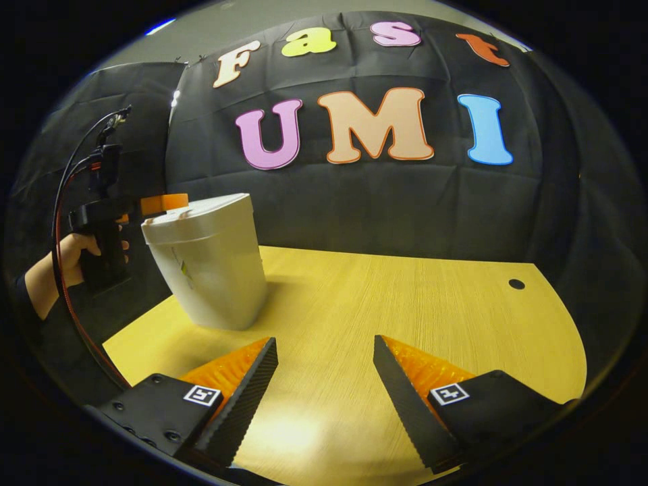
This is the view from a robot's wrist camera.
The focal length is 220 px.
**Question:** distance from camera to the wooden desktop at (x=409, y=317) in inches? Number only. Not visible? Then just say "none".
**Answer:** 16.0

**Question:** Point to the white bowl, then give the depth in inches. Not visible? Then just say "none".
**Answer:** none

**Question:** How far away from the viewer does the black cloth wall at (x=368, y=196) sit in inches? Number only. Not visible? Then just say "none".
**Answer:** 27.6

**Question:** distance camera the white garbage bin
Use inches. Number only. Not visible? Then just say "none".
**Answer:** 13.3

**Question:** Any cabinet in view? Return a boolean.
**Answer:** False

